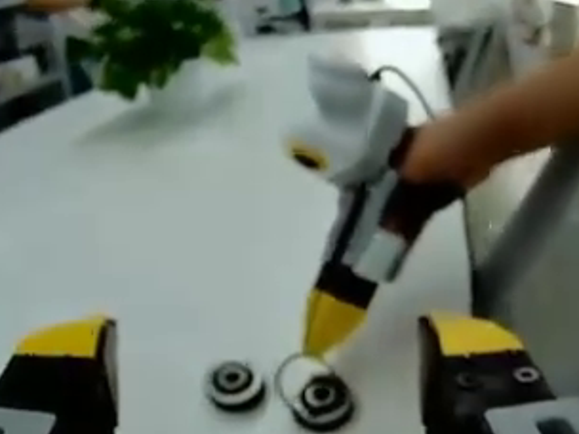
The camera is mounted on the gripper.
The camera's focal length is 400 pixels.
1. What's the spatial distance between the spot at (536, 94) and the spot at (115, 242)? Report lengths in inches.
about 18.4 inches
2. What's the camera's distance to the spot at (136, 6)? Report lengths in inches.
about 29.5 inches
3. does the camera sit more than 4.7 inches from the spot at (379, 122)
yes
4. farther from camera: the spot at (115, 242) than the spot at (536, 94)?
yes
5. Camera-to-spot at (23, 29) range? Report lengths in inches.
about 87.5 inches
6. quick check: the spot at (298, 78) or the spot at (357, 421) closer to cam?
the spot at (357, 421)
7. Distance from the spot at (136, 6) to the spot at (298, 78)? Report lengths in inches.
about 19.1 inches
